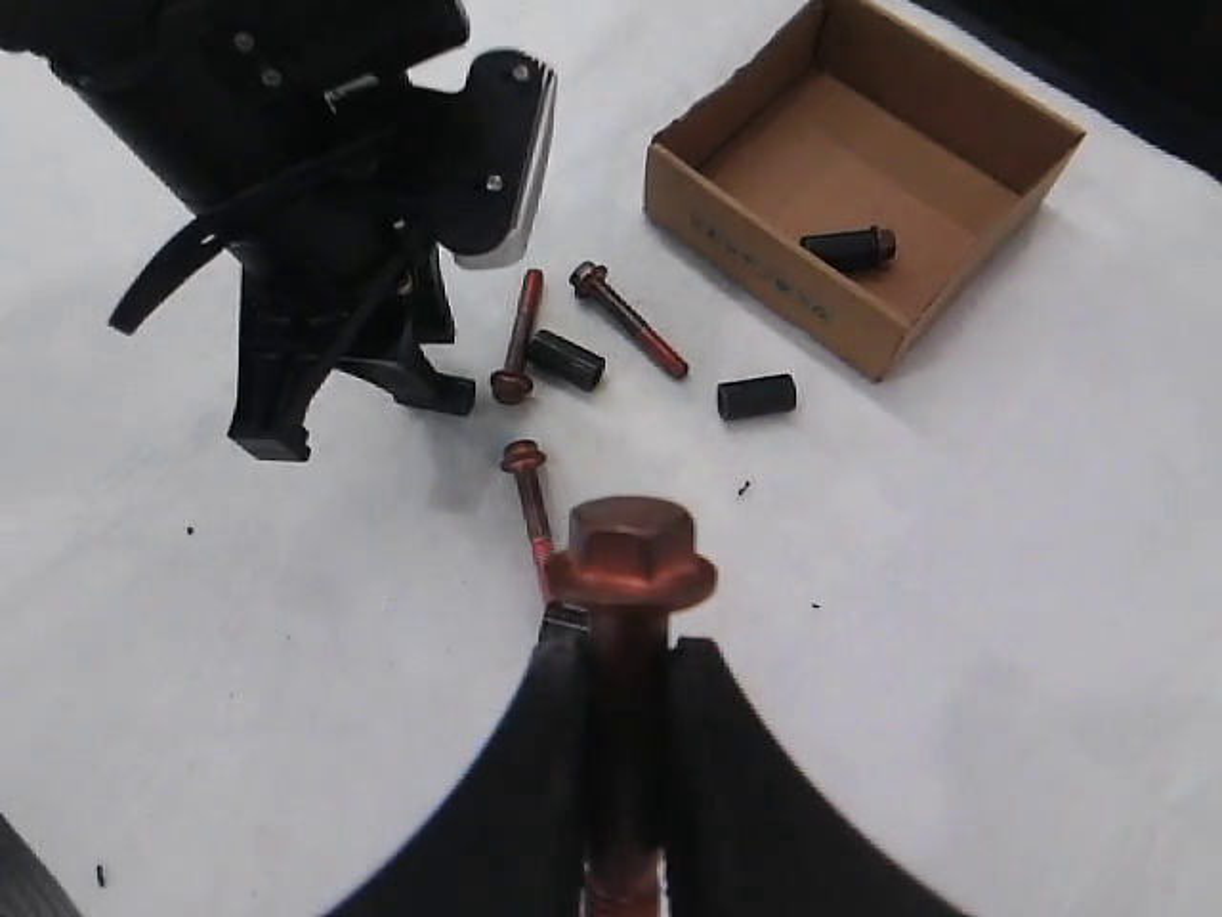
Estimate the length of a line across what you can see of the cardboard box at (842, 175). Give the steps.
Physical size ~ 15.8 cm
Edge pixels: (754, 295), (938, 47)
Size in the image = sqrt((938 - 754)**2 + (295 - 47)**2) = 309 px
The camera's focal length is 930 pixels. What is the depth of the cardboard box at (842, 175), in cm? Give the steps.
Distance = focal length * physical size / size in the image = 930 * 15.8 / 309 = 47.6 cm
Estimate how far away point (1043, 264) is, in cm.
48.1
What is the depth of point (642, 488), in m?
0.428
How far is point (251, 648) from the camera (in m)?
0.394
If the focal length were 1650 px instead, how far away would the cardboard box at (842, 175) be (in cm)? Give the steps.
Distance = focal length * physical size / size in the image = 1650 * 15.8 / 309 = 84.4 cm
